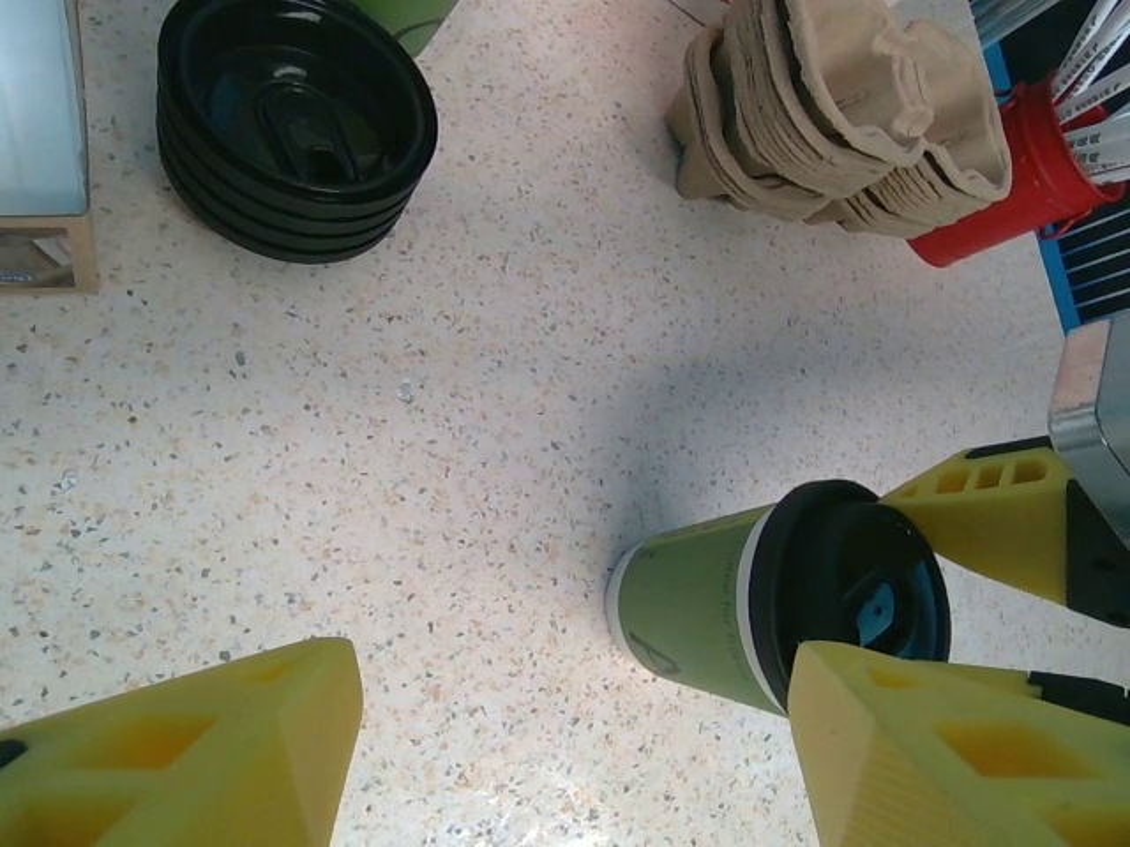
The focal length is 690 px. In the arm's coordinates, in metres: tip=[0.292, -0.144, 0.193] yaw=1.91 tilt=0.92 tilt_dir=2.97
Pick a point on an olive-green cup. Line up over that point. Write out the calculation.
Olive-green cup: pixel (410, 27)
Spot straight below the gripper: (294, 645)
Offset right in the picture: about 0.007 m
Offset up in the picture: about 0.235 m
Picture right, in the arm's axes = (cos(yaw), sin(yaw)) = (cos(1.91), sin(1.91)) = (-0.333, 0.943)
Picture up, in the arm's axes = (-sin(yaw), cos(yaw)) = (-0.943, -0.333)
Move = offset right * picture right + offset up * picture up = 0.007 * (-0.333, 0.943) + 0.235 * (-0.943, -0.333) = (-0.224, -0.072) m
Goal = tip + move = (0.292, -0.144) + (-0.224, -0.072) = (0.068, -0.216) m
Length of the move = sqrt((-0.224)^2 + (-0.072)^2) = 0.235 m
Already lined up (within 0.02 m)? 0.235 >= 0.02, so no
